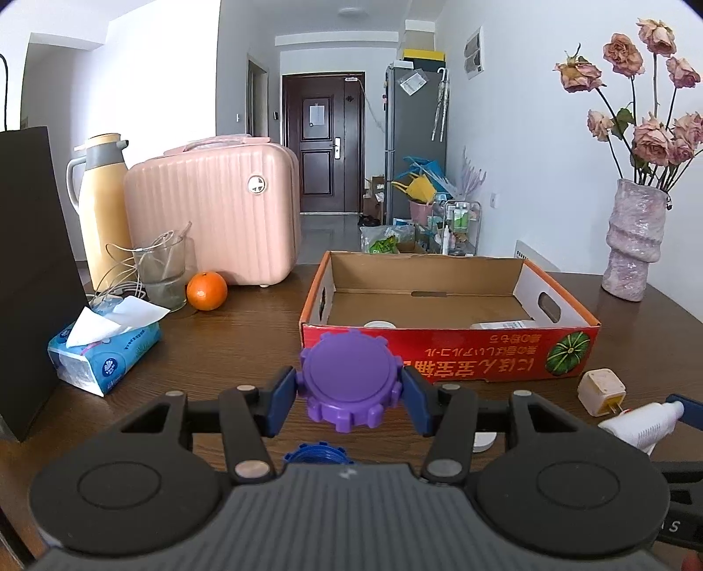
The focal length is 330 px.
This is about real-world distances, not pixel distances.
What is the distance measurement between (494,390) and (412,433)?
110 millimetres

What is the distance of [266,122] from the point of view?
3622 millimetres

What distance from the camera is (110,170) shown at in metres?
0.473

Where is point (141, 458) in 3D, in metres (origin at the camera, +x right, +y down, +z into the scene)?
(-0.045, 0.036, 0.055)

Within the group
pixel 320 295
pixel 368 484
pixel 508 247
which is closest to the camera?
pixel 368 484

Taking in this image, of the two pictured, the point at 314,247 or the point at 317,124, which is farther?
the point at 317,124

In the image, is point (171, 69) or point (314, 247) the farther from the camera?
point (314, 247)

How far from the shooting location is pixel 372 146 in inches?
172.23

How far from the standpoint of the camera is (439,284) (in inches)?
20.39

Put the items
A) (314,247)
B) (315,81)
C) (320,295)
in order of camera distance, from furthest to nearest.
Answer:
(315,81) > (314,247) > (320,295)

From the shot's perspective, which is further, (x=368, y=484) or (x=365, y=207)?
(x=365, y=207)

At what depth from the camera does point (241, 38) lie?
8.004 ft

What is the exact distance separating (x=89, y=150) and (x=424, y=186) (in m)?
2.451

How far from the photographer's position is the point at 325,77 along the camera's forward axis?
3950 mm

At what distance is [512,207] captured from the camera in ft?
5.050

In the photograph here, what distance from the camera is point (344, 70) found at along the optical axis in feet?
12.703

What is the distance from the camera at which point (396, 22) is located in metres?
2.976

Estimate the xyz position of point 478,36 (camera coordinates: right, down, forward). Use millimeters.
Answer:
(862, -1716, 1570)

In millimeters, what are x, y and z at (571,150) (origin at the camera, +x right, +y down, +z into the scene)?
(842, -541, 953)

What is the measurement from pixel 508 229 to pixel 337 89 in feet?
12.034

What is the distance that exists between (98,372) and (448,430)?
357 millimetres

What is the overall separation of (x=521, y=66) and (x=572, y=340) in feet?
5.239

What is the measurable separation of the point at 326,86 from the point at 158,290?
15.172 ft
